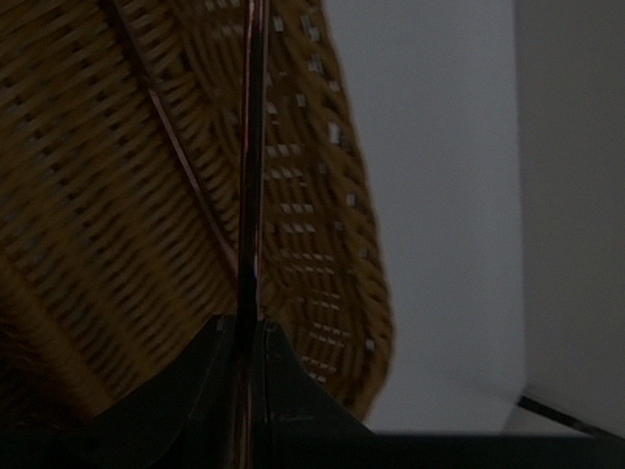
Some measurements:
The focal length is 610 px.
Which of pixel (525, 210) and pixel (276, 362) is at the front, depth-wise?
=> pixel (276, 362)
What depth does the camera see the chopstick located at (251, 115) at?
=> 5.0 inches
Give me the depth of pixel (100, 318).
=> 8.7 inches
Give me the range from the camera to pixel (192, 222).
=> 9.7 inches
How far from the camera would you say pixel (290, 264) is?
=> 10.9 inches
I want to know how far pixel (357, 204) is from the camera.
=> 9.7 inches
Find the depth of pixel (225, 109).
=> 9.1 inches
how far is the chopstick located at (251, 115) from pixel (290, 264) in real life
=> 6.1 inches
